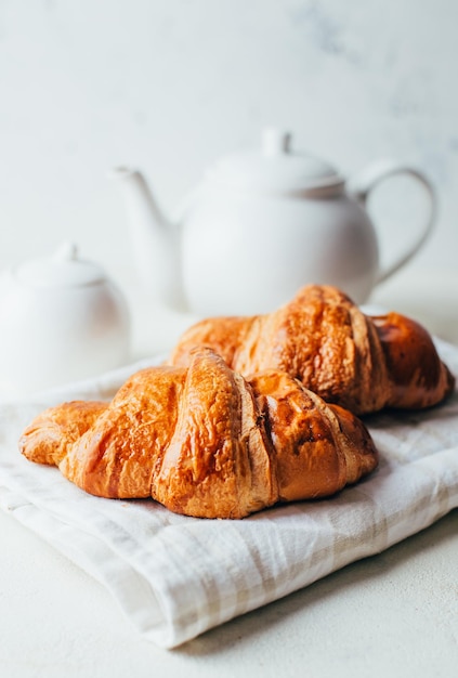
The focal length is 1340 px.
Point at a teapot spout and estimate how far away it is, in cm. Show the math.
Pixel: (152, 240)
Opposite edges: (127, 168), (175, 309)
Apparent size = sqrt((175 - 127)**2 + (309 - 168)**2) = 149 px
Physical size ~ 10.7 cm
Distance from the camera = focal length * physical size / apparent size = 1340 * 10.7 / 149 = 96.2 cm
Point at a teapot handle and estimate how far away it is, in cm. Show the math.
Pixel: (373, 182)
Opposite edges: (382, 160), (410, 258)
Apparent size = sqrt((410 - 382)**2 + (258 - 160)**2) = 102 px
Physical size ~ 7.5 cm
Distance from the camera = focal length * physical size / apparent size = 1340 * 7.5 / 102 = 98.5 cm
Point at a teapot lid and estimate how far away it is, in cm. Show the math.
Pixel: (276, 168)
Opposite edges: (217, 164), (342, 178)
Apparent size = sqrt((342 - 217)**2 + (178 - 164)**2) = 126 px
Physical size ~ 8.9 cm
Distance from the camera = focal length * physical size / apparent size = 1340 * 8.9 / 126 = 94.7 cm
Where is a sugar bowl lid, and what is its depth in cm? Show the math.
Pixel: (60, 270)
Opposite edges: (12, 272), (101, 268)
Apparent size = sqrt((101 - 12)**2 + (272 - 268)**2) = 89 px
Physical size ~ 5.8 cm
Distance from the camera = focal length * physical size / apparent size = 1340 * 5.8 / 89 = 87.3 cm
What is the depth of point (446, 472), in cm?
72.2
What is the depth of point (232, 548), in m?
0.662
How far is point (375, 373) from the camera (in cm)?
76.8
